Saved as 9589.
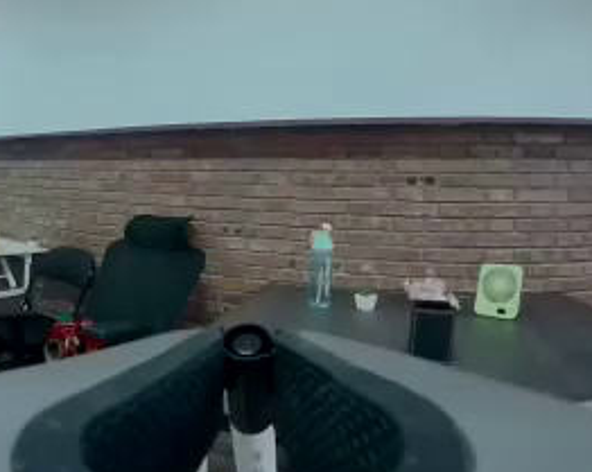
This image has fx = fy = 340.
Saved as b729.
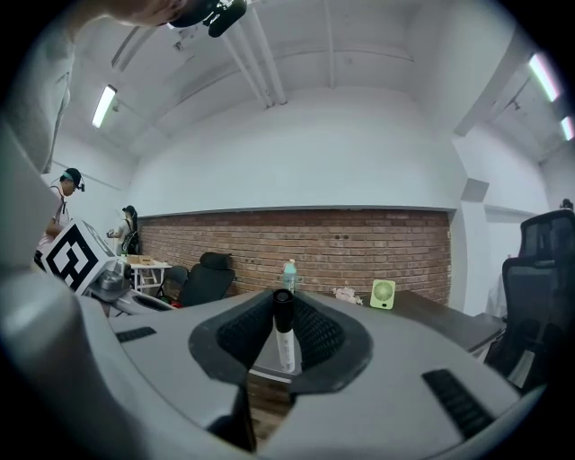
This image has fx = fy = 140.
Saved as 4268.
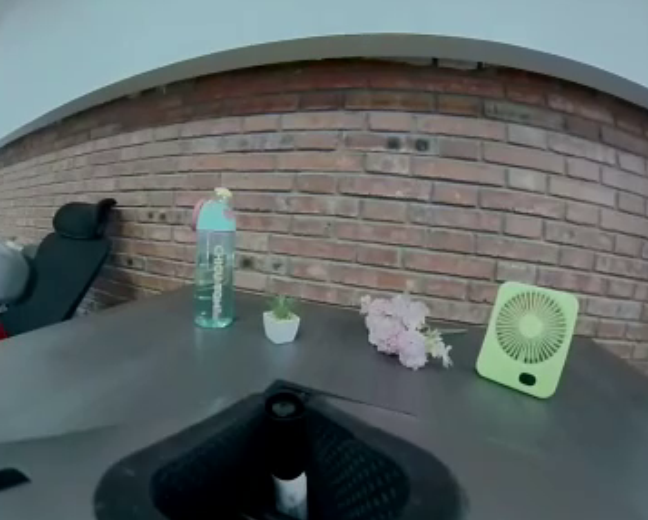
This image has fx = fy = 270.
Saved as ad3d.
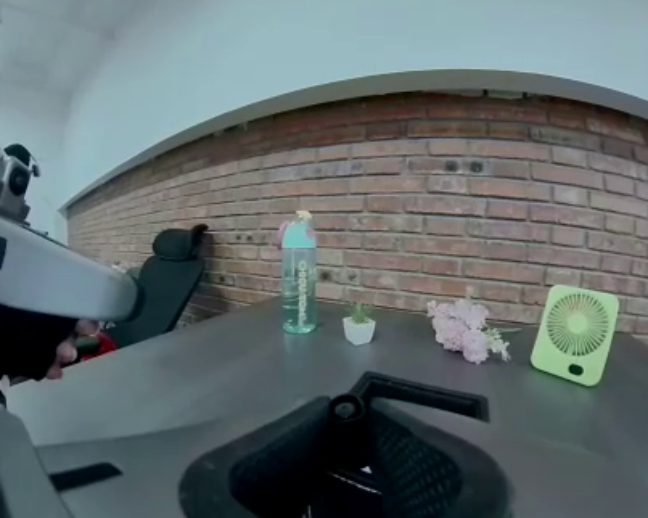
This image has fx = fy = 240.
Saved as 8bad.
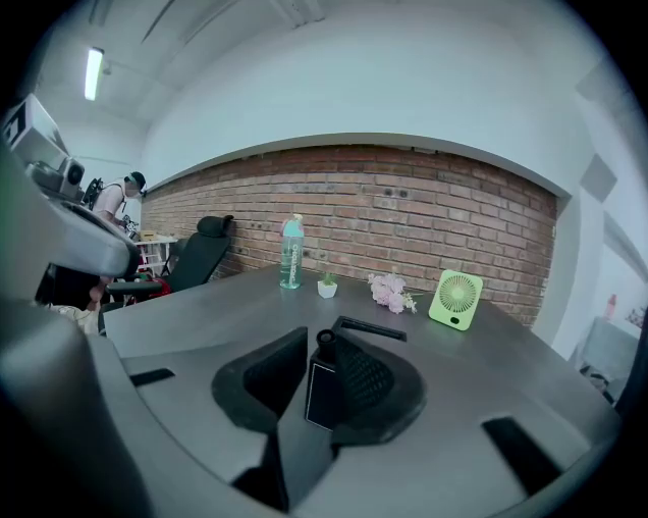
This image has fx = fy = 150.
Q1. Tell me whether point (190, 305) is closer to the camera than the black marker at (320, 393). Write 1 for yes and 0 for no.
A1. 0

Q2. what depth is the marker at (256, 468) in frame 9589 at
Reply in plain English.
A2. About 128 mm from the camera.

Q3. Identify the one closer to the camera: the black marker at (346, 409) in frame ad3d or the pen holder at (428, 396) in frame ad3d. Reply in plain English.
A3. The black marker is closest.

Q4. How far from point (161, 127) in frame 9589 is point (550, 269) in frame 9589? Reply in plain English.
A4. roughly 1776 mm

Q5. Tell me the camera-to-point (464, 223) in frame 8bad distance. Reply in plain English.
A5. The camera is 570 mm from point (464, 223) in frame 8bad.

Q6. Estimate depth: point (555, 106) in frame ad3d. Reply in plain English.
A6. That's 471 mm.

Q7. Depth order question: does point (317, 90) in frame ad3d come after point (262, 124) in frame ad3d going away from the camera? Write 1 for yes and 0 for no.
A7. 0

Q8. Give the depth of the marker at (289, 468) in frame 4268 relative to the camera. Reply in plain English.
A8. Approximately 101 mm.

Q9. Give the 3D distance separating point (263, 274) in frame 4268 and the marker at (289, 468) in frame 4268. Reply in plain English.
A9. Estimated: 706 mm.

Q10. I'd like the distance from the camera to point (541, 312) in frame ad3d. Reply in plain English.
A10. That's 525 mm.

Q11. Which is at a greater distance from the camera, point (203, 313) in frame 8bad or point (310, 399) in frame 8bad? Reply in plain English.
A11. The farther one is point (203, 313) in frame 8bad.

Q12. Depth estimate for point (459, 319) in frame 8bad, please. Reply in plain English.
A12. Close to 354 mm.

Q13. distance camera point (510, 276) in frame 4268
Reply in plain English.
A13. Close to 653 mm.

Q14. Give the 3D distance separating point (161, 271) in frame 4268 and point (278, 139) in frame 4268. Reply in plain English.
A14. Best guess: 607 mm.

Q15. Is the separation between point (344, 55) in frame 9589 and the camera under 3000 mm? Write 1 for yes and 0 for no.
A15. 1

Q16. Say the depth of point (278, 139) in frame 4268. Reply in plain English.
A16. The camera is 740 mm from point (278, 139) in frame 4268.

